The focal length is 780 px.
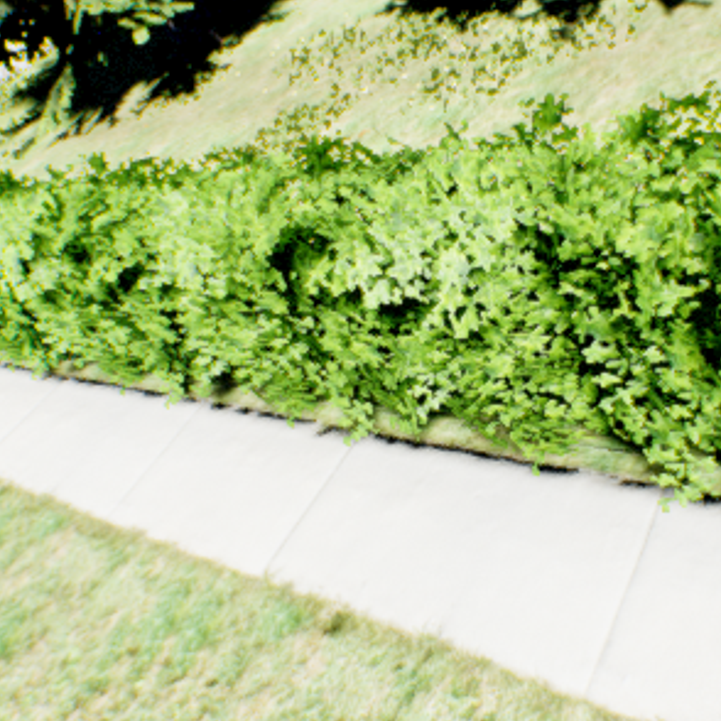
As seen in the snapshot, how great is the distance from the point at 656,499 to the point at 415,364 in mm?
1603

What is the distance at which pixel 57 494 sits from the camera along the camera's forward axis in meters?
6.80

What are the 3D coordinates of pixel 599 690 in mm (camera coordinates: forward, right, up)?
(3438, 1093, -1490)

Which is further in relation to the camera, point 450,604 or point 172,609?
point 172,609

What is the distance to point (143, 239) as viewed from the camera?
5743 mm

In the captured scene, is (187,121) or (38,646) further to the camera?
(187,121)

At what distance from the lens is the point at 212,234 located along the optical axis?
5.03m

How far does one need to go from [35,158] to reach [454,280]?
14689mm

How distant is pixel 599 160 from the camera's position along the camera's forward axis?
139 inches

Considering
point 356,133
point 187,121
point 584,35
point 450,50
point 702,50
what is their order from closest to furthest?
point 702,50
point 584,35
point 356,133
point 450,50
point 187,121

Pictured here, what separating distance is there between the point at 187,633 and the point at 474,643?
190 centimetres

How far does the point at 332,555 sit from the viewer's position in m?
4.83

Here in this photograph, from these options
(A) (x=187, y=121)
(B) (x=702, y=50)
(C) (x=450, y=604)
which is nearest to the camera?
(C) (x=450, y=604)

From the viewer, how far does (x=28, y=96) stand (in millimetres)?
21551

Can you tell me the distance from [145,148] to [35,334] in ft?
20.3

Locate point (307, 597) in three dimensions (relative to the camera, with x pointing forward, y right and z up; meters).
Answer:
(4.69, -0.27, -1.38)

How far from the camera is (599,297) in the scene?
342 cm

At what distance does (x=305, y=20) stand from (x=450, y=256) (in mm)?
13021

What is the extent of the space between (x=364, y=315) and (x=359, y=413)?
3.56 feet

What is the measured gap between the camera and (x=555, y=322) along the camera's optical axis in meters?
3.84

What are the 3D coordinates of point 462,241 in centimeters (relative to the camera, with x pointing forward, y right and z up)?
(362, 49, 55)

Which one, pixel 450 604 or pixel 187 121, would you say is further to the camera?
pixel 187 121

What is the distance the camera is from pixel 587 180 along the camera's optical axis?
329 cm
